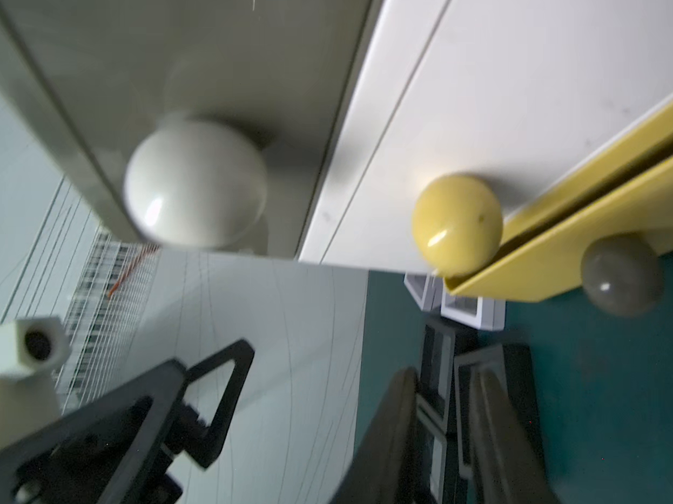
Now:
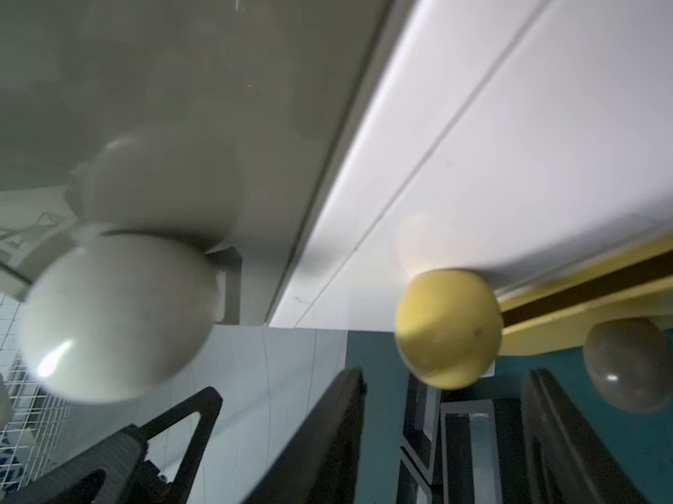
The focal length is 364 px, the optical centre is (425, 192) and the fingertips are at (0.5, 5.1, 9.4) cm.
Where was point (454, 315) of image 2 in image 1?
[461, 206]
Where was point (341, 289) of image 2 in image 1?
[364, 205]
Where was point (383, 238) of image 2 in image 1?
[400, 135]
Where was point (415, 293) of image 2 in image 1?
[428, 195]
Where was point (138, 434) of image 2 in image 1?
[180, 368]
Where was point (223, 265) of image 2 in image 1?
[268, 165]
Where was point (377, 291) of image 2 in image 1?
[394, 210]
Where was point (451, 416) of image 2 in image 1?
[463, 368]
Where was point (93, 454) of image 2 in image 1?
[141, 381]
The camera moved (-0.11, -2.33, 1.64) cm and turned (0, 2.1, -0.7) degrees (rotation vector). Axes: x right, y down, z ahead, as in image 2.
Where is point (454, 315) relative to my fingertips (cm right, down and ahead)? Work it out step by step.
Same point in image 1: (461, 206)
Lens distortion: small
With the camera's turn undone = (461, 206) rotated by (0, -2.1, 0.7) degrees = (447, 206)
Shift in y = 206 - 315 = -109 px
Pixels from centre = 206 - 192 = 14 px
Depth = (focal length * move down - pixels from centre * move ahead) / shift = (364 * (-2.33) - 14 * 1.64) / (-109) = (-848.12 - 22.96) / (-109) = -871.08 / (-109) = 8.0 cm
Right of the camera ~ 0.6 cm
Down from the camera ~ 2.5 cm
Offset = (right, down, depth) - fingertips = (0.6, 2.5, 8.0) - (0.5, 5.1, 9.4) = (0.1, -2.6, -1.4) cm
Would closing now pinch that exact spot? no
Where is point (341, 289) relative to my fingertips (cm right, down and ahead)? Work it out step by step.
Same point in image 1: (364, 205)
Lens distortion: small
With the camera's turn undone = (364, 205) rotated by (0, -2.1, 0.7) degrees = (350, 204)
Shift in y = 204 - 289 = -85 px
Pixels from centre = 204 - 192 = 12 px
Depth = (focal length * move down - pixels from centre * move ahead) / shift = (364 * (-2.33) - 12 * 1.64) / (-85) = (-848.12 - 19.68) / (-85) = -867.8 / (-85) = 10.2 cm
Right of the camera = (x - centre x) * depth / focal length = (341 - 425) * 10.2 / 364 = -2.4 cm
Down from the camera = (y - centre y) * depth / focal length = (289 - 192) * 10.2 / 364 = 2.7 cm
Offset = (right, down, depth) - fingertips = (-2.4, 2.7, 10.2) - (0.5, 5.1, 9.4) = (-2.9, -2.4, 0.8) cm
Would closing now pinch that exact spot? no
